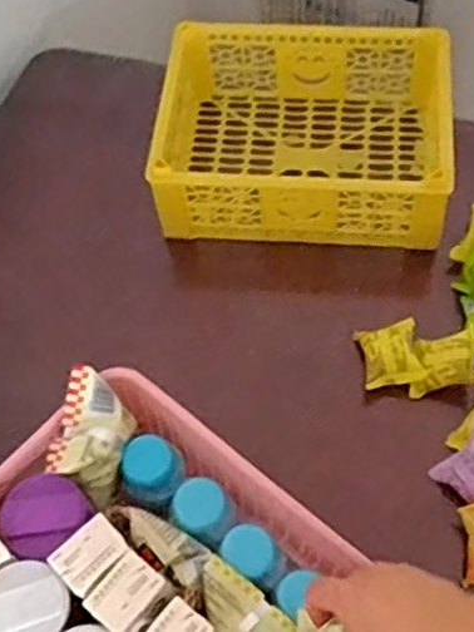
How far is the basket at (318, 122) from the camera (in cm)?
89.0
